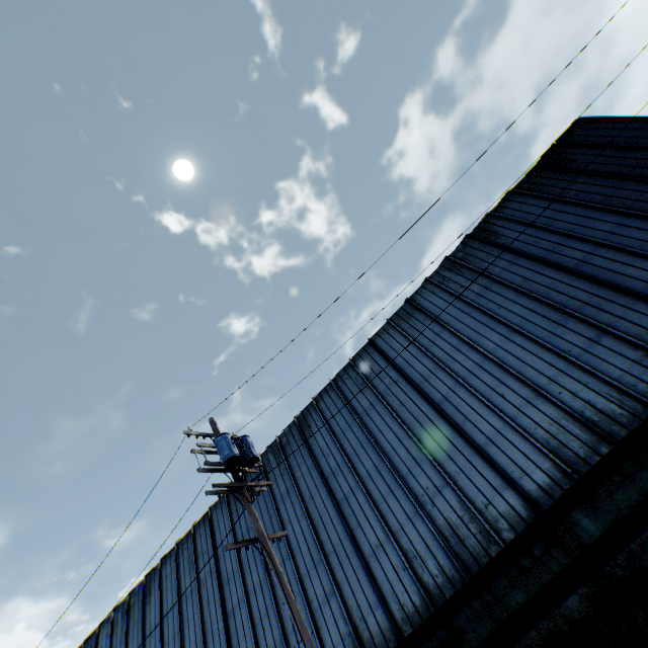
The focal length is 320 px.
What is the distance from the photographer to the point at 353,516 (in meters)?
12.8

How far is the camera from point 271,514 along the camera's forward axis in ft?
50.2

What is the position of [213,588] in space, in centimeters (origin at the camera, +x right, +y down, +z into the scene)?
(-525, 1254, 1534)

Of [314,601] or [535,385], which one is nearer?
[535,385]

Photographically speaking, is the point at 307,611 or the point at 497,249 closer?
the point at 307,611

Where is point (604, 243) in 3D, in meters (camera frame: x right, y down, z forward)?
(10.27, -2.94, 11.84)

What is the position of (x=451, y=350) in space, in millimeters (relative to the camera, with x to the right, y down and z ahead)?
(5371, 1134, 13695)

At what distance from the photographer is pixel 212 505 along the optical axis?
18.4m

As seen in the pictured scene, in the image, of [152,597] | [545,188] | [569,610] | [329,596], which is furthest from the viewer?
[152,597]

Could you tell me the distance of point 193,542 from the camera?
17.5 metres

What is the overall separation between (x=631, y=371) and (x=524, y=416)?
3215 millimetres

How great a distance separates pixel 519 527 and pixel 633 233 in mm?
10771

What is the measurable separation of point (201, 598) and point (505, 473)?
1519 cm

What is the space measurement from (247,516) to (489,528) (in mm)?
11365

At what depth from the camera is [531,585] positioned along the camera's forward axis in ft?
29.5

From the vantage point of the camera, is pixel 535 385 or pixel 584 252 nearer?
pixel 535 385

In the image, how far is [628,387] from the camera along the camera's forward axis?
959 cm

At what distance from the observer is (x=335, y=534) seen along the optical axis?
12.9m

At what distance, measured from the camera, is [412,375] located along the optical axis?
14273 millimetres

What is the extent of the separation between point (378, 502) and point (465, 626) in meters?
4.15

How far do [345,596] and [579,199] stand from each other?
17.9m

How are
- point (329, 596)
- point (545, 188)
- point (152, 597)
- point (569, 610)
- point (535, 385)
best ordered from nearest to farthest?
point (569, 610), point (535, 385), point (329, 596), point (545, 188), point (152, 597)

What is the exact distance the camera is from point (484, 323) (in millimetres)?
13359
